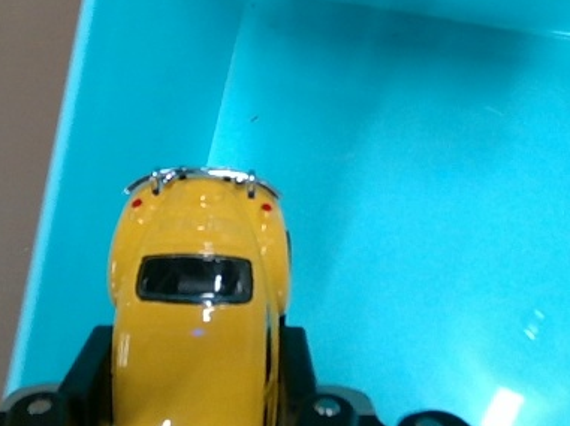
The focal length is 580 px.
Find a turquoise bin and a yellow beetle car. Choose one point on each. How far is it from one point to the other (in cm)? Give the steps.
Turquoise bin: at (464, 76), depth ≈ 24.0 cm
Yellow beetle car: at (201, 238), depth ≈ 13.6 cm
Offset across the image ≈ 11.5 cm
Depth offset = 24.0 − 13.6 = 10.4 cm
Straight-line distance = √(offset across the image² + depth offset²) = √(11.5² + 10.4²) = 15.5 cm
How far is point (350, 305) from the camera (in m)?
0.257
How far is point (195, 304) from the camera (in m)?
0.131
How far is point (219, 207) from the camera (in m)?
0.144
